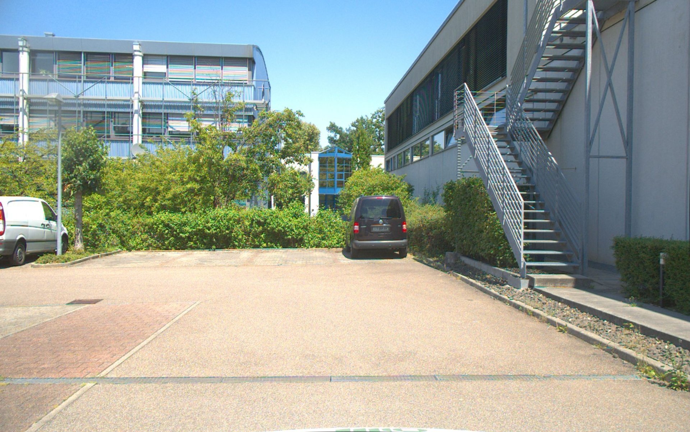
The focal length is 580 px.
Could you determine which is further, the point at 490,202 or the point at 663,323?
the point at 490,202

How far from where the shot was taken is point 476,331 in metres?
7.61

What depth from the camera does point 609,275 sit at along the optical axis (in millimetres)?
10935

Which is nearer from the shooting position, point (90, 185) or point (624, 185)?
point (624, 185)

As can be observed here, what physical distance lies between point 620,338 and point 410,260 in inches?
402

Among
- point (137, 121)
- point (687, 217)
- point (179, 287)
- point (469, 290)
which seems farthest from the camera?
point (137, 121)

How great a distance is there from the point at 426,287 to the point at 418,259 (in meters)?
5.37

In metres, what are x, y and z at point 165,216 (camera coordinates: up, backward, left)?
(-0.15, -21.17, 6.75)

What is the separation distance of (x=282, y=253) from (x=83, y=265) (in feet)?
20.1

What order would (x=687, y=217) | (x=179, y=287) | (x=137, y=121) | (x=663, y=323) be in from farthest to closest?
1. (x=137, y=121)
2. (x=179, y=287)
3. (x=687, y=217)
4. (x=663, y=323)

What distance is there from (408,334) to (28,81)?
103 feet

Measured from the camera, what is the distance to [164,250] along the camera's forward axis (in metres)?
21.3

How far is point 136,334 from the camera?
7.38m

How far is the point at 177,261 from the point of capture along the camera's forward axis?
1738 cm

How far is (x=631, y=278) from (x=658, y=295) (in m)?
0.56

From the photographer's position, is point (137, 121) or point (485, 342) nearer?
point (485, 342)

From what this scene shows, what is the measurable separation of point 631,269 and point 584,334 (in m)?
2.31

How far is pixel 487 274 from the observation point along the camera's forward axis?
12276 mm

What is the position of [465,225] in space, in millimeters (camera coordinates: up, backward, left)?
(-317, -14289, -2833)

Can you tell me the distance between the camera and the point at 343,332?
24.5 feet

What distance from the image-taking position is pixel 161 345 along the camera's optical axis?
6.90 meters

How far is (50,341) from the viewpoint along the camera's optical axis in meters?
7.12

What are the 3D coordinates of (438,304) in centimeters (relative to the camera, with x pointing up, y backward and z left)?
(-146, -973, -147)
